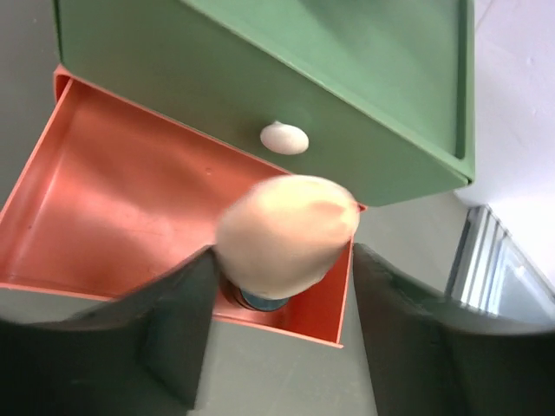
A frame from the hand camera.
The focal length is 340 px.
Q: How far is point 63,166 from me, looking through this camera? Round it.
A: around 8 inches
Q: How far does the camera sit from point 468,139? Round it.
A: around 7 inches
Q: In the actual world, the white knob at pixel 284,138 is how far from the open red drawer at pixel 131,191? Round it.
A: around 5 inches
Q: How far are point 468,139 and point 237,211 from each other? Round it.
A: around 5 inches
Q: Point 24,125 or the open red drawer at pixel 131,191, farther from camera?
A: point 24,125
